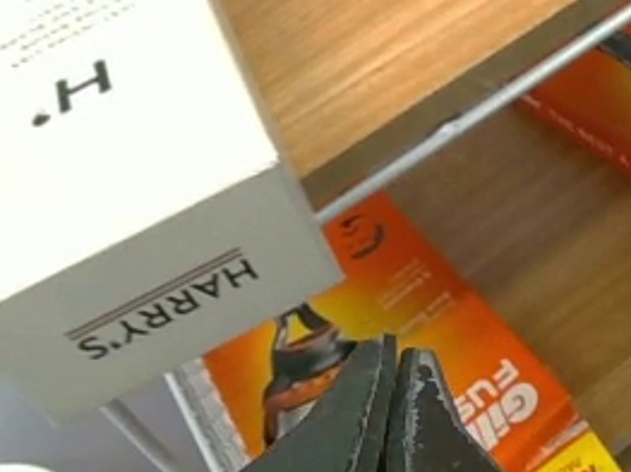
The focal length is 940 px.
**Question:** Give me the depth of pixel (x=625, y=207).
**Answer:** ~36.5cm.

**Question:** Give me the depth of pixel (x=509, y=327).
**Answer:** ~35.2cm.

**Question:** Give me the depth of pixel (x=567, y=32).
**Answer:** ~20.2cm.

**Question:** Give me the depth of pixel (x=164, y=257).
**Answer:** ~14.9cm.

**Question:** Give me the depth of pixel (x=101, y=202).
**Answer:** ~15.4cm.

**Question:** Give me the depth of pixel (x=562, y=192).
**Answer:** ~38.5cm.

